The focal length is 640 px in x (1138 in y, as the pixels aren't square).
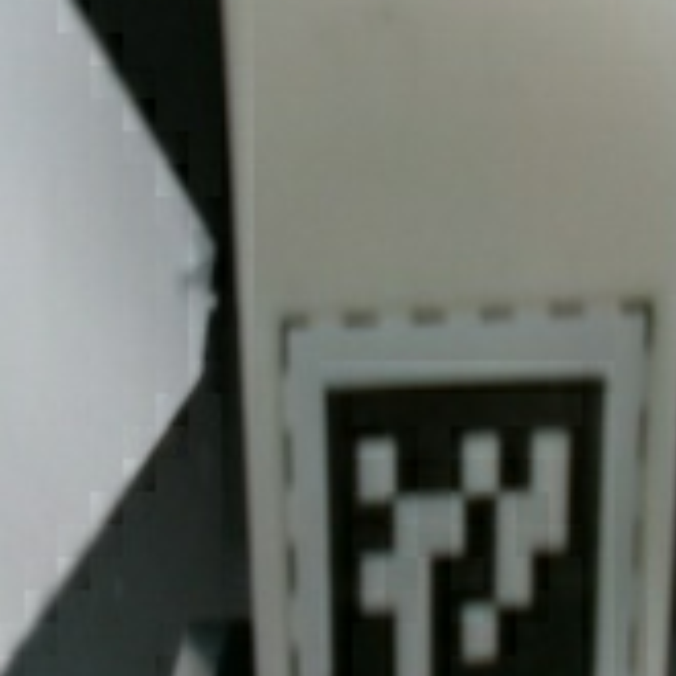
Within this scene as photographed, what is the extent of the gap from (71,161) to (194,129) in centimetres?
1.5

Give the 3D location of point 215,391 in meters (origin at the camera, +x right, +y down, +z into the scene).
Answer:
(-0.016, 0.004, 0.087)

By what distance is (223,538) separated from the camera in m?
0.09

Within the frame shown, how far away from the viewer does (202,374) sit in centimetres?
8.6

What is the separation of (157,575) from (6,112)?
0.04m

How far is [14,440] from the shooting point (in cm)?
8.9

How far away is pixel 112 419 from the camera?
3.46 inches

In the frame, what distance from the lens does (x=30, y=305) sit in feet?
0.28

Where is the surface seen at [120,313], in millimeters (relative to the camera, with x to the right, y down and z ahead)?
(-27, -2, 85)

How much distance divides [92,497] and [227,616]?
0.02 metres

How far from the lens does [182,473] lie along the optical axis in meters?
0.09

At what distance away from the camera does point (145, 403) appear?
8.7 centimetres

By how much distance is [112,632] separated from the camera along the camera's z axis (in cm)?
9.5

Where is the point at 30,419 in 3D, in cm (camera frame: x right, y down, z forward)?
(-4.0, 0.6, 8.8)

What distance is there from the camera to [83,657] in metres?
0.10

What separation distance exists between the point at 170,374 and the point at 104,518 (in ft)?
0.05
